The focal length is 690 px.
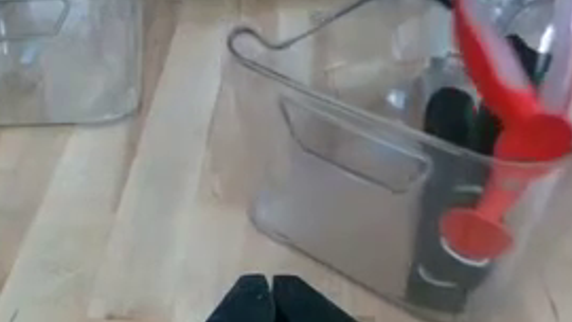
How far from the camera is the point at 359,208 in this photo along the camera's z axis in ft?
1.08

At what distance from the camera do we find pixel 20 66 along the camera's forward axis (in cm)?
42.6

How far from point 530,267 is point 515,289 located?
2.0 centimetres

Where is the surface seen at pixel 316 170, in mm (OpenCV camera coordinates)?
(14, 5, 332)

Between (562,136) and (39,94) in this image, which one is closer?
(562,136)

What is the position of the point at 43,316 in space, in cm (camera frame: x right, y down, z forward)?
(-11.8, 7.6, 32.3)

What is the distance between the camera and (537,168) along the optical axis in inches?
10.85

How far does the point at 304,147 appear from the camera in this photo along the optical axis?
327 mm

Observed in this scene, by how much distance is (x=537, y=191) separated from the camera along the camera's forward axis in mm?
284

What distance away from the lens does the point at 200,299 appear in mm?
339

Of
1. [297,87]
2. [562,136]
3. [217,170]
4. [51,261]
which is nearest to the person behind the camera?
[562,136]

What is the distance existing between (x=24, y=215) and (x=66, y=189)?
3.1 cm

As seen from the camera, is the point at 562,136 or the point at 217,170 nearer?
the point at 562,136

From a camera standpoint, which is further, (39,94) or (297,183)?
(39,94)

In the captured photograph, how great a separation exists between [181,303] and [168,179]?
102mm

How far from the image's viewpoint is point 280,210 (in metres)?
0.37

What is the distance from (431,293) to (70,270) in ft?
0.59

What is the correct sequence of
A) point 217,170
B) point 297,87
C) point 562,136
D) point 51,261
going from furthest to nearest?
point 217,170 → point 51,261 → point 297,87 → point 562,136

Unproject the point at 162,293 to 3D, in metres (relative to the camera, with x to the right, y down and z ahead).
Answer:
(-0.063, 0.067, 0.341)

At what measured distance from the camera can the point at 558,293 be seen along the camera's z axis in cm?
35.9

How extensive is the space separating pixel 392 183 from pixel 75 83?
234 millimetres

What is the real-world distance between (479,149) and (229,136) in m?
0.19

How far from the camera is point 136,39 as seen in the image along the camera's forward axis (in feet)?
1.48
